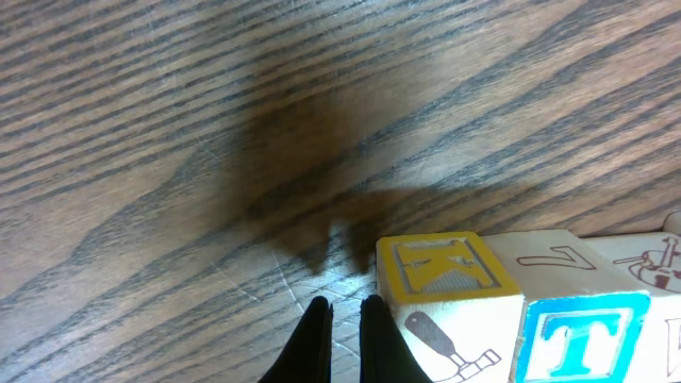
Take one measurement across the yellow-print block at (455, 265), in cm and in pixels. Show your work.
Real size: about 3.0 cm
Edge pixels: (383, 271), (498, 262)
Size in the image = sqrt((498 - 383)^2 + (271 - 262)^2) = 115 px
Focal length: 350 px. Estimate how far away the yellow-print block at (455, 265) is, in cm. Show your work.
Depth = focal length * real size / size in the image = 350 * 3.0 / 115 = 9.1 cm
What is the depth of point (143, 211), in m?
0.096
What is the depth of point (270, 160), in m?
0.092
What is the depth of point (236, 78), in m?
0.084
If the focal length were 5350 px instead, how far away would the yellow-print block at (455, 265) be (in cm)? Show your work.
Depth = focal length * real size / size in the image = 5350 * 3.0 / 115 = 139.6 cm
